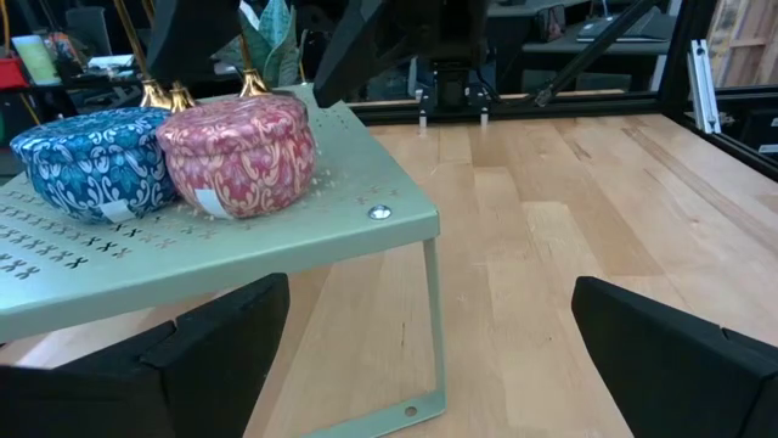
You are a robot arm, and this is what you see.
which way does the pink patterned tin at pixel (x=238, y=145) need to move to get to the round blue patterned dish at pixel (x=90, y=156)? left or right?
Left
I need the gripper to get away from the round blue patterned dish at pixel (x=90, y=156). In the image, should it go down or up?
Down
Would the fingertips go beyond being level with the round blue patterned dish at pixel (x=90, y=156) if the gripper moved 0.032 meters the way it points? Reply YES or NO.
NO
